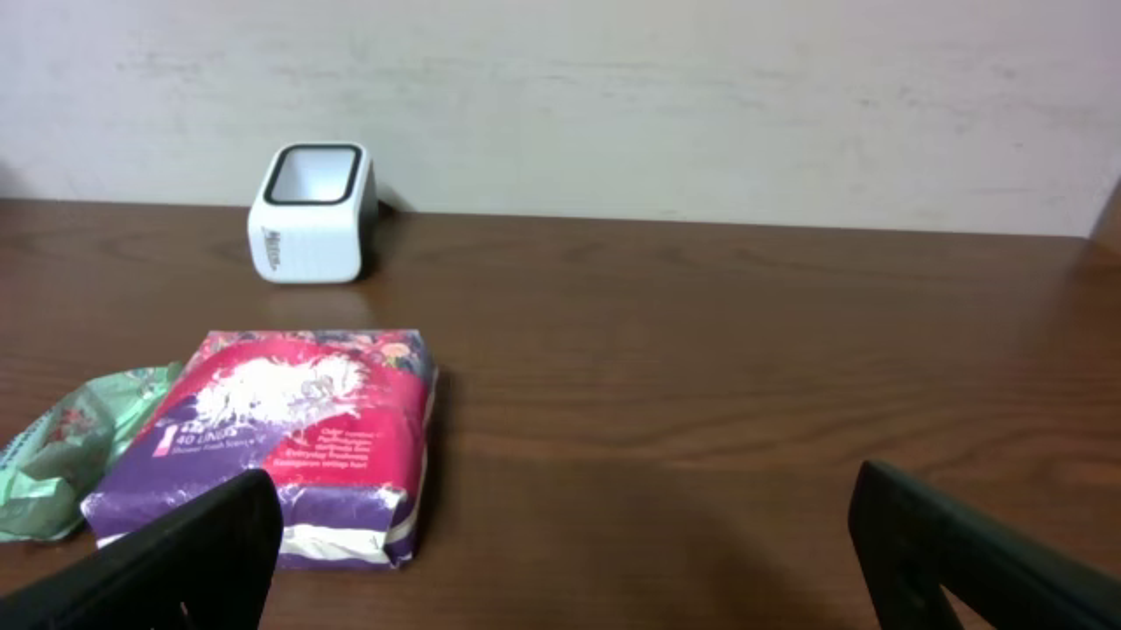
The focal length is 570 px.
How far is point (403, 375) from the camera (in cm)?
29.2
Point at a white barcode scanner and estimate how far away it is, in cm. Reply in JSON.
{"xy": [317, 193], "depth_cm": 47.2}
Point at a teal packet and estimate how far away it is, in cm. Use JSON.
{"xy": [60, 455], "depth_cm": 25.4}
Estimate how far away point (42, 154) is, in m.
0.588
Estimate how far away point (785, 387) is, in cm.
37.6
